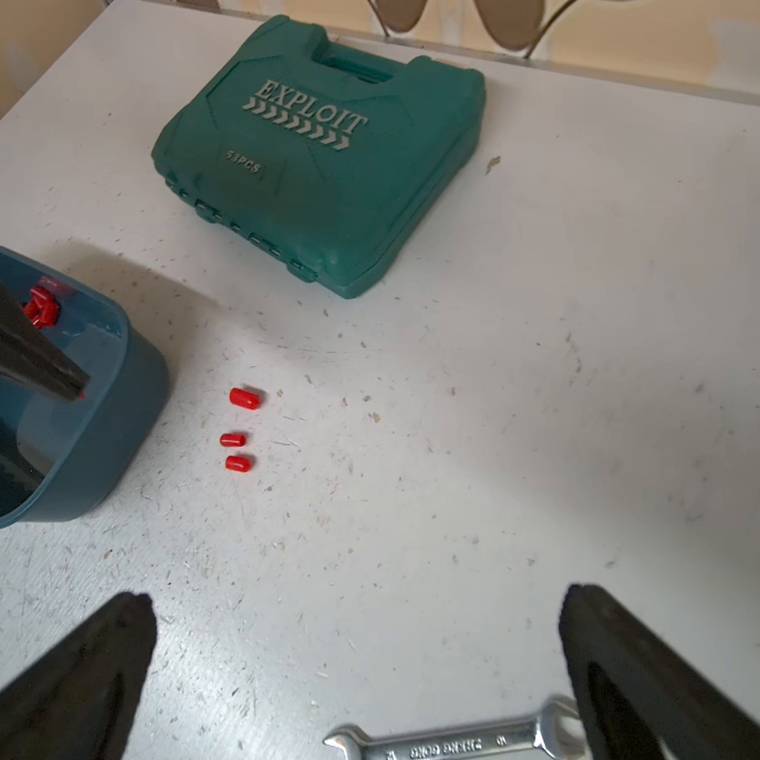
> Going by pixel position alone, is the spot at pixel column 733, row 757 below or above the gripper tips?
below
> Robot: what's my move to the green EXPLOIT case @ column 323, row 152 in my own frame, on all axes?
2.2 centimeters left, 8.4 centimeters up and 30.4 centimeters forward
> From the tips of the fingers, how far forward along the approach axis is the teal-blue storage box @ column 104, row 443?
around 18.5 centimeters
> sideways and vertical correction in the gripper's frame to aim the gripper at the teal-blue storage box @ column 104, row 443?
17.3 centimeters left and 8.6 centimeters down
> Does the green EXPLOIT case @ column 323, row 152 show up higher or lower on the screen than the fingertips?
higher
